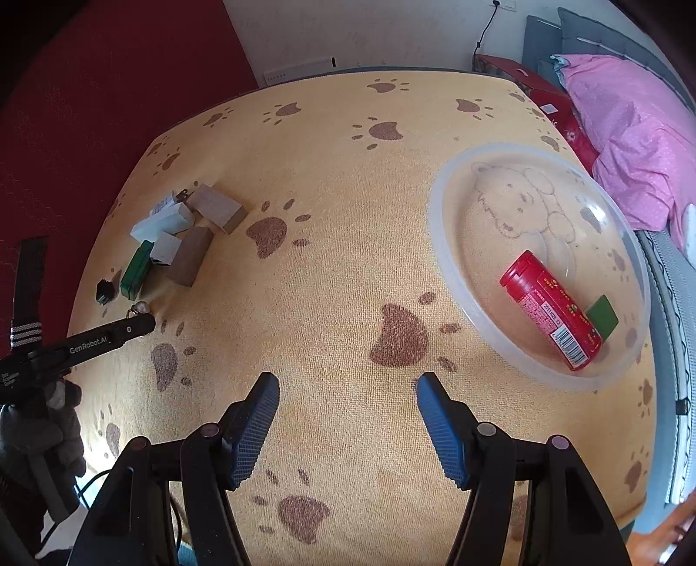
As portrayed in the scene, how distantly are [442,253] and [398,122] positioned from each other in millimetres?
213

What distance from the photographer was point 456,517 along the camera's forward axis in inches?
5.16

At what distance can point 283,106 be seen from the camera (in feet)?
1.043

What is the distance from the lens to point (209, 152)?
1.007 ft

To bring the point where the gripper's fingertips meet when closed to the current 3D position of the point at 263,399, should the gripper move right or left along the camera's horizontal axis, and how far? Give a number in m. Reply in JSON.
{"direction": "left", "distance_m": 0.035}

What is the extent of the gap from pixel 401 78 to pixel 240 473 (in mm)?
501

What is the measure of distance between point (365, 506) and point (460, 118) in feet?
1.346

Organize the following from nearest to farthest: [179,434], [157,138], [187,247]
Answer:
[179,434] < [187,247] < [157,138]

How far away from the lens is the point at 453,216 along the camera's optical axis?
20.5cm

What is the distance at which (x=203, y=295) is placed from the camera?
0.719 feet

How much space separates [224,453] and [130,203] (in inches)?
18.57

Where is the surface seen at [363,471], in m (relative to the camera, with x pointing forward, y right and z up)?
(0.154, 0.009, -0.109)

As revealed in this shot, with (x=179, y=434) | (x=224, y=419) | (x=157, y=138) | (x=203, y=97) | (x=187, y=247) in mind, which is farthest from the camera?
(x=203, y=97)

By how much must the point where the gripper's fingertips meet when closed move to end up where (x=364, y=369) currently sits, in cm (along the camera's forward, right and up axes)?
(4.8, 0.9, -0.6)

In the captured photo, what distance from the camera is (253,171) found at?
0.266m

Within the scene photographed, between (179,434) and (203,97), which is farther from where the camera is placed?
(203,97)

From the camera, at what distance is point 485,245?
0.638 ft

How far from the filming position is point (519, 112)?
259mm

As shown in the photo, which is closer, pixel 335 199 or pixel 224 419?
pixel 224 419

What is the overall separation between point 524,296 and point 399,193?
139 mm

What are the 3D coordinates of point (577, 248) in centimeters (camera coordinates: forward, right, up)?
(18.0, 21.4, 5.4)

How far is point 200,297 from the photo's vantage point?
219 mm

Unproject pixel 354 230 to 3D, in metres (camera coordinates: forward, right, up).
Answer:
(0.216, 0.004, 0.063)

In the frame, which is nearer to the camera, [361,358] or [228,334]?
[361,358]

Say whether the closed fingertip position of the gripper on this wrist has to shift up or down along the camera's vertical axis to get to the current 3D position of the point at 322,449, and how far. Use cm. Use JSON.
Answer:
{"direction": "down", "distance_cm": 6.0}

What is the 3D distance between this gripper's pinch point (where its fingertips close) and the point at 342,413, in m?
0.054

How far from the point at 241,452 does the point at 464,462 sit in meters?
0.068
